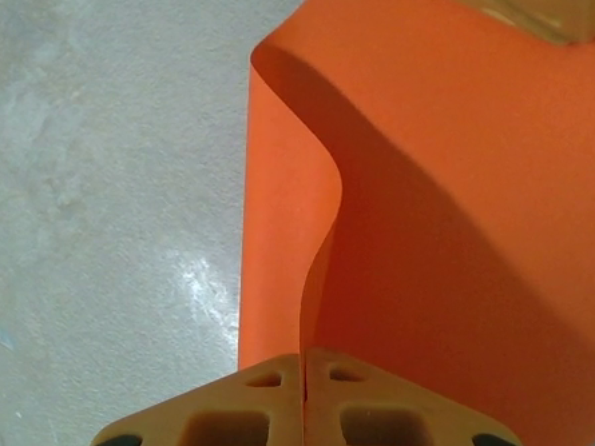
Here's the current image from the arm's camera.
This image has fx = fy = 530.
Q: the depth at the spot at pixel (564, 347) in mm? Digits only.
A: 80
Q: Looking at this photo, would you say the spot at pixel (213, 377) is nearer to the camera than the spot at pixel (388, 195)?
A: Nope.
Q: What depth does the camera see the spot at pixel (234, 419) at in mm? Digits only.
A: 74
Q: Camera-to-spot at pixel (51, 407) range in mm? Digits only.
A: 138
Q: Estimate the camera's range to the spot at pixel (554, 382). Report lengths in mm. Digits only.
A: 80
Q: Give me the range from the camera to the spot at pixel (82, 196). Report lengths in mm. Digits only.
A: 140
